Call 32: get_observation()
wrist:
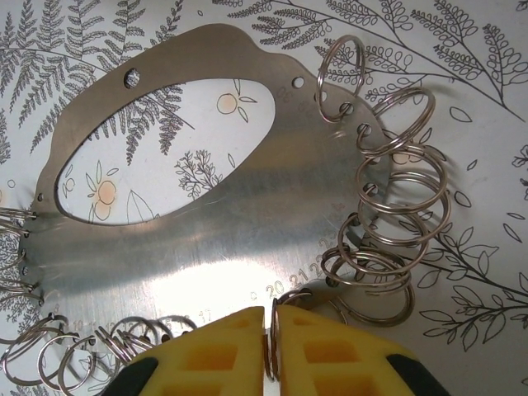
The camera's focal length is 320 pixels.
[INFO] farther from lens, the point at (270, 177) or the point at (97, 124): The point at (97, 124)
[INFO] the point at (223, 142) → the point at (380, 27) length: 6 cm
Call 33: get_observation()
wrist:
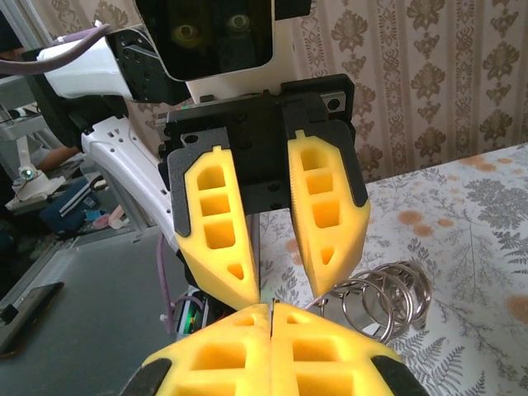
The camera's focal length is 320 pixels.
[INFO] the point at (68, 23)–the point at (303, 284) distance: 63 cm
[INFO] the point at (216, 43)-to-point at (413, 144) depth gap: 61 cm
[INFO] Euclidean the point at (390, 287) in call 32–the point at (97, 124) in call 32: 14 cm
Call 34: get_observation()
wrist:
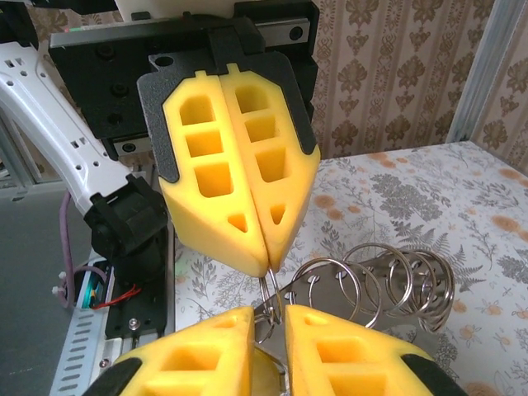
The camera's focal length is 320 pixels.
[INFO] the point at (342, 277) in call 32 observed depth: 10 cm
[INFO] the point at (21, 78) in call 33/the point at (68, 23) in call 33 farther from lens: The point at (21, 78) in call 33
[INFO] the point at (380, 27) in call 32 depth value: 10 cm
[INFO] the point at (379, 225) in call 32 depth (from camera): 10 cm
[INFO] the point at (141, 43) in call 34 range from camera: 11 cm
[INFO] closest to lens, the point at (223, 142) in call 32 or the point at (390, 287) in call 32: The point at (390, 287) in call 32
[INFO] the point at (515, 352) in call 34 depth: 37 cm
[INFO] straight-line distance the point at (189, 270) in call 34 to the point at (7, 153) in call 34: 45 cm
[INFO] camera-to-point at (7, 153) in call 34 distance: 61 cm
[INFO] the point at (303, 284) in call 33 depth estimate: 50 cm
